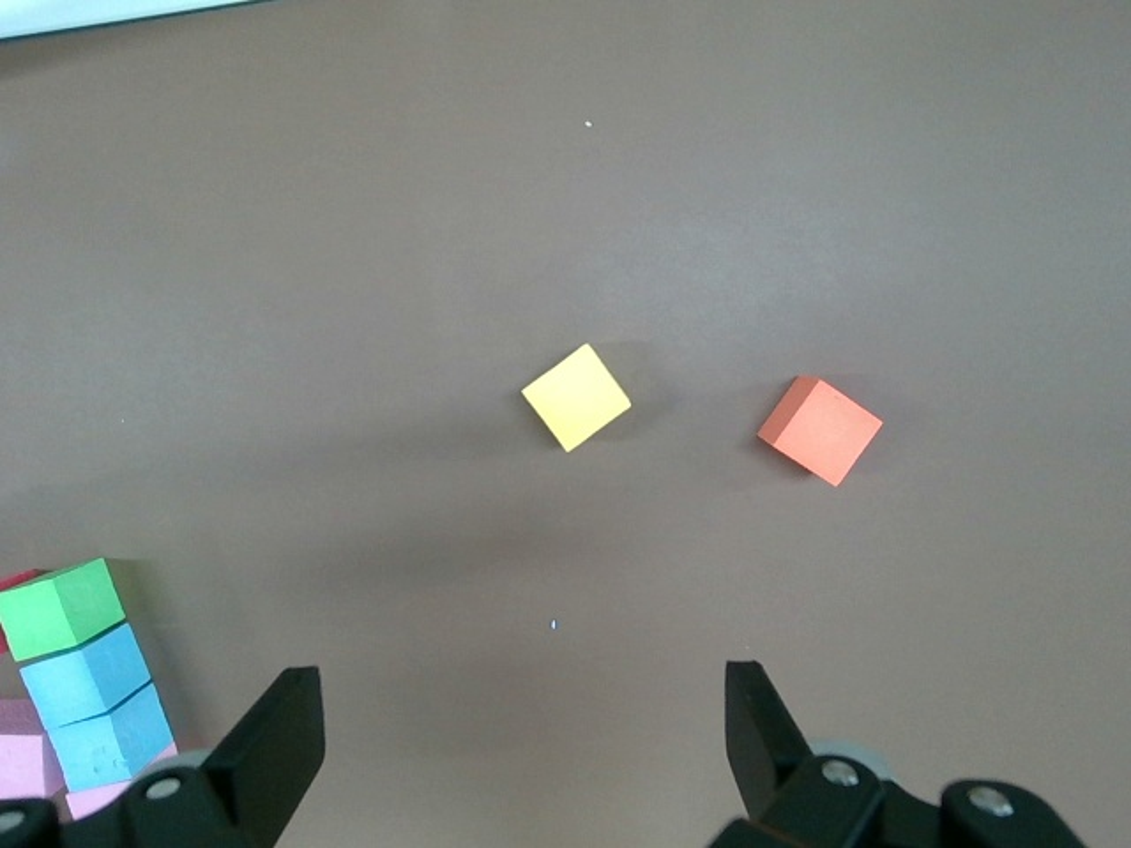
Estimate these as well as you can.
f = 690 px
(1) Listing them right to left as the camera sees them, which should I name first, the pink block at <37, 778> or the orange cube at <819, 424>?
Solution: the orange cube
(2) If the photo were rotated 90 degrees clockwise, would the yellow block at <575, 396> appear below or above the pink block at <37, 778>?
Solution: below
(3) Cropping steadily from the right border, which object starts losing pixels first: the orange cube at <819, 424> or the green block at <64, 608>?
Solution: the orange cube
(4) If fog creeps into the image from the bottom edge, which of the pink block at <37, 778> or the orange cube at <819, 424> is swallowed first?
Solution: the pink block
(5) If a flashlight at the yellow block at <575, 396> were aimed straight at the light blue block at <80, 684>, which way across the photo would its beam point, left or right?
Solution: left
